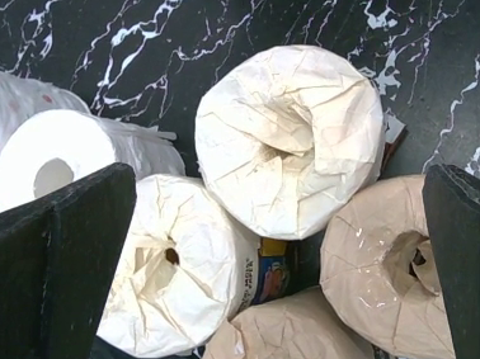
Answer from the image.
Q1. Is the paper towel wrapper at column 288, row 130 within 70mm of the gripper fingertips along a straight line?
Options: Yes | No
A1. No

Q2. The paper towel wrapper is the goal: which vertical direction on screen gets the tan roll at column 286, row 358 there?
Options: up | down
A2. up

